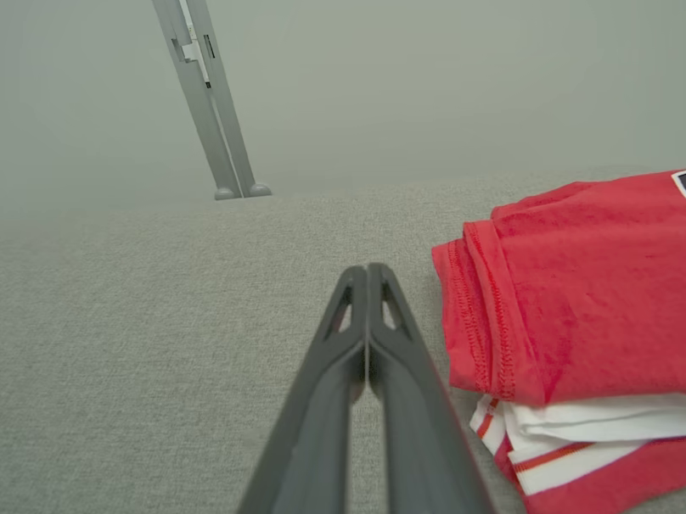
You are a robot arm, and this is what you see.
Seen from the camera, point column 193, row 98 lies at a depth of 28in.
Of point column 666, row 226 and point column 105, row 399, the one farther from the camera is point column 105, row 399.
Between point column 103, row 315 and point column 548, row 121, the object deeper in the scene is point column 548, row 121.
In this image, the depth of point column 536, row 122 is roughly 28in.
